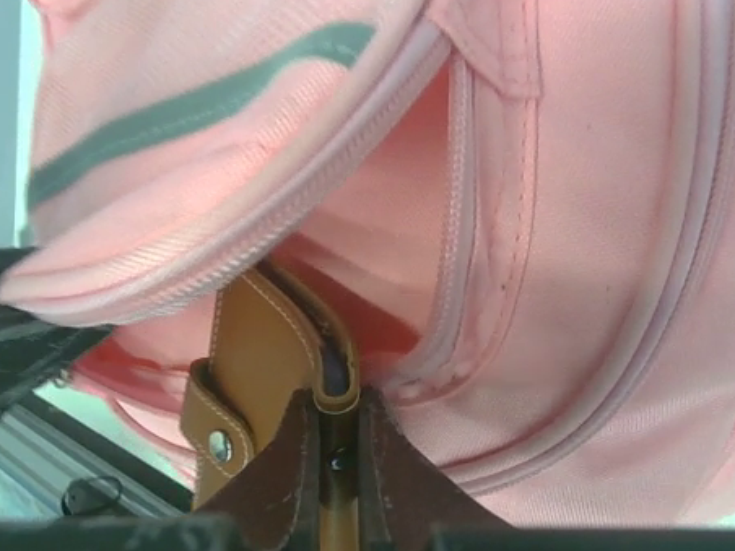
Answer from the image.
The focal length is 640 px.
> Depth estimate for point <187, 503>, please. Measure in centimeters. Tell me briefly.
Somewhere near 45.9 centimetres.
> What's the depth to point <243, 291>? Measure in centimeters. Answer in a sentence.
I'd say 14.4 centimetres.
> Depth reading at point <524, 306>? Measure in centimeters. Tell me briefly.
Roughly 12.7 centimetres from the viewpoint.
